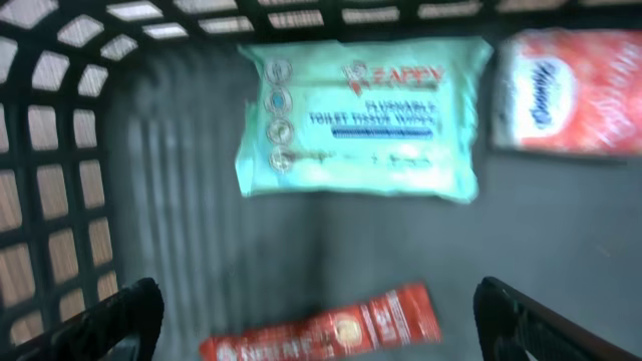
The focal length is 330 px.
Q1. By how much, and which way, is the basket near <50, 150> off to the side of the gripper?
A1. left: 14.6 cm

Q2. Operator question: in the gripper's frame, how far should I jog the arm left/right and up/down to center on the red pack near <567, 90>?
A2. right: 11.2 cm; up: 4.5 cm

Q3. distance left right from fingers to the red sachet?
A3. right: 0.7 cm

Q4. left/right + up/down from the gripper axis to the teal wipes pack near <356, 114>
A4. right: 1.8 cm; up: 3.1 cm

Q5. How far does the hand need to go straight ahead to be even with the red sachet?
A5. 6.9 cm

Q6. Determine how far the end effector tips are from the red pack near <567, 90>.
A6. 14.5 cm

